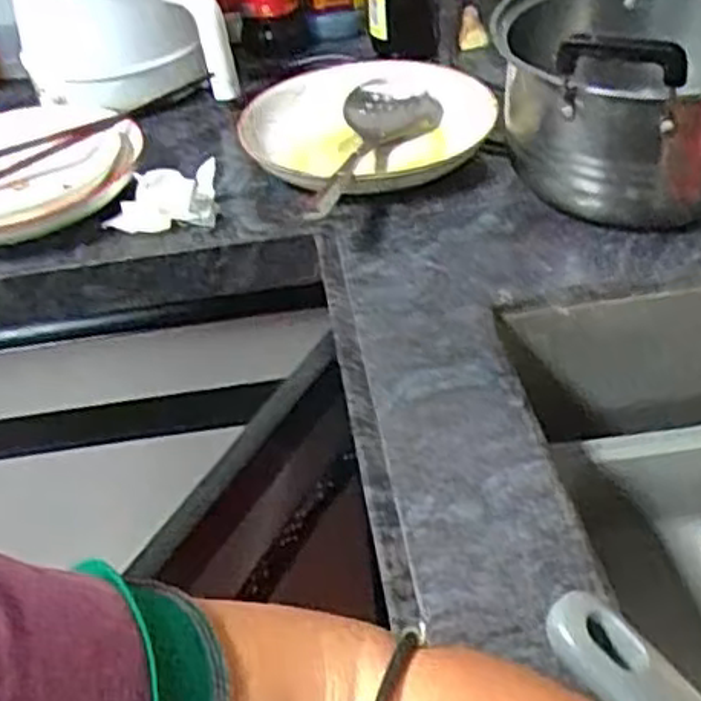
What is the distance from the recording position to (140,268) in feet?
2.219

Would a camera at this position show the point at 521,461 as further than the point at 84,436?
No

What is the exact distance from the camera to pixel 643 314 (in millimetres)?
605

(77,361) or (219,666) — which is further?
(77,361)

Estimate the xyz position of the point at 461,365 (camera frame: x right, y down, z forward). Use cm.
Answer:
(6.6, 0.9, 55.8)

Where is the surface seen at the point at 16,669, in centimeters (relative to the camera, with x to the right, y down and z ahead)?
(-8.7, 8.3, 24.5)

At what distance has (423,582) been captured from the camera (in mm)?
435

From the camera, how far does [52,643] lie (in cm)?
25.8

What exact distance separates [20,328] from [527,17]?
447 millimetres

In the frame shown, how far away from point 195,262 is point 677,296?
1.089ft

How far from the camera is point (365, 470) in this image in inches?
19.14

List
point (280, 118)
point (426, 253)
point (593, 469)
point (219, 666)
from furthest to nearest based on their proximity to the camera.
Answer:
1. point (280, 118)
2. point (426, 253)
3. point (593, 469)
4. point (219, 666)

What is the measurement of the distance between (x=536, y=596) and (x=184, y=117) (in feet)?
1.916

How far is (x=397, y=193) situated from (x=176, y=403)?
260 mm

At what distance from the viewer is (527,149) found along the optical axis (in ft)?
2.227

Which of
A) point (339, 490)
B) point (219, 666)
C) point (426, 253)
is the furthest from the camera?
point (339, 490)

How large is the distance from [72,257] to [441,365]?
0.976 feet

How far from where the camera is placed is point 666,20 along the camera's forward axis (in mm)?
689

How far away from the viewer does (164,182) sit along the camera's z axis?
68.6cm

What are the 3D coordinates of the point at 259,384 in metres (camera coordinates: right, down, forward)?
(-0.077, 0.029, 0.786)

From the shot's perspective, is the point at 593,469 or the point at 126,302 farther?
the point at 126,302

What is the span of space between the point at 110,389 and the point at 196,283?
0.149 metres

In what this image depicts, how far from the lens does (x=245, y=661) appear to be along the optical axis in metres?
0.297
